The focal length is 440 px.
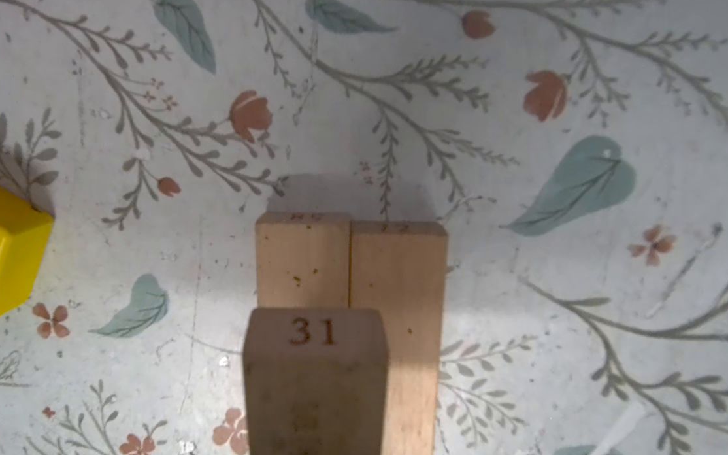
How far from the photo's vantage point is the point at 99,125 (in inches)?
4.63

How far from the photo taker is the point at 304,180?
0.12 m

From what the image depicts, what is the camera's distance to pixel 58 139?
11.8 centimetres

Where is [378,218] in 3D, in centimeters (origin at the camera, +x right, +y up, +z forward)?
(0.3, 0.2, 12.6)

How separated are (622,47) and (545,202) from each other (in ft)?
0.13

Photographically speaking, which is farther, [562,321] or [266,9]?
[562,321]

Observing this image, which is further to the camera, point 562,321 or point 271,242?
point 562,321

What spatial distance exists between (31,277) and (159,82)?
0.07m

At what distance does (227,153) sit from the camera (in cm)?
12.1

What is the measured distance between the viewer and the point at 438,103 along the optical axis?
0.12m

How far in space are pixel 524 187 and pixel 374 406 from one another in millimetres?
76

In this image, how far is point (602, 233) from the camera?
0.424 feet

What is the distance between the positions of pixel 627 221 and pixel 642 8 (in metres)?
0.05

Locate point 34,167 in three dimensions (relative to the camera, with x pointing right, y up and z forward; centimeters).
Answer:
(-9.6, 1.7, 11.9)

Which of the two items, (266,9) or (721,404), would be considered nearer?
(266,9)

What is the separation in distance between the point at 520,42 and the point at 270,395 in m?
0.10

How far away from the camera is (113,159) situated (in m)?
0.12

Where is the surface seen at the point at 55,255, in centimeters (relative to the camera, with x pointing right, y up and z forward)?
(-9.5, -0.8, 12.5)

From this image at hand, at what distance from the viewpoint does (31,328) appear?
129 millimetres

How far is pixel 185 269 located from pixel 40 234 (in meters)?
0.04

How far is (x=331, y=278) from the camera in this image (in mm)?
114
